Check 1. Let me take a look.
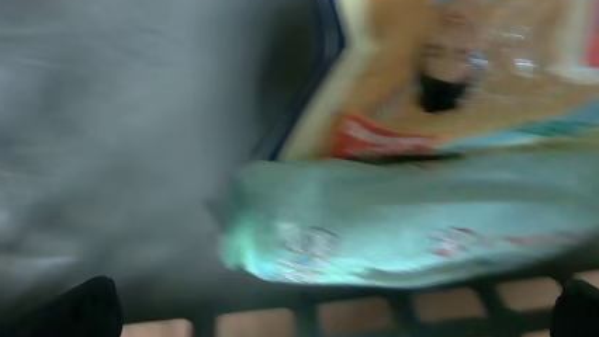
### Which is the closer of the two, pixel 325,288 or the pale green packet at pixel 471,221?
The pale green packet at pixel 471,221.

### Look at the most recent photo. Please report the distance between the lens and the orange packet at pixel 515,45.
About 9.7 centimeters.

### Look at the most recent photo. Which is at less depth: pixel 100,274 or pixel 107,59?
Pixel 107,59.

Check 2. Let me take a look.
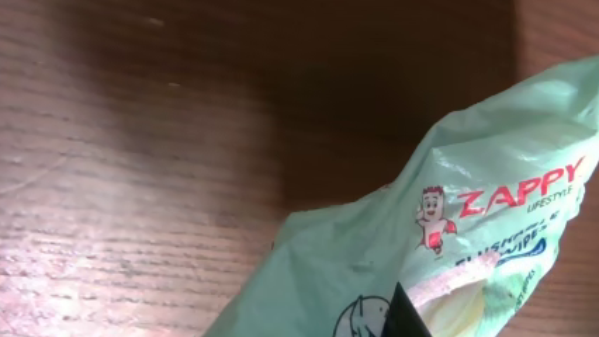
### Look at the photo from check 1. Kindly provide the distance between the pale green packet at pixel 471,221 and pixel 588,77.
About 4.5 centimeters.

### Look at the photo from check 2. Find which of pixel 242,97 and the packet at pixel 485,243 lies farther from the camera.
Pixel 242,97.

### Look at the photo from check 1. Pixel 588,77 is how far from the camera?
About 10.3 centimeters.

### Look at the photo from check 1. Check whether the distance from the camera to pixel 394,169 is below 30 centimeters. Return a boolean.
True

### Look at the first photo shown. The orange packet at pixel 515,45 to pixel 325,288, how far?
About 11.7 centimeters.

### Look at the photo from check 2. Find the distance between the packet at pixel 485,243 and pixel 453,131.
About 2.5 centimeters.

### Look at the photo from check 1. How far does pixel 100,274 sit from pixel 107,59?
About 8.2 centimeters.

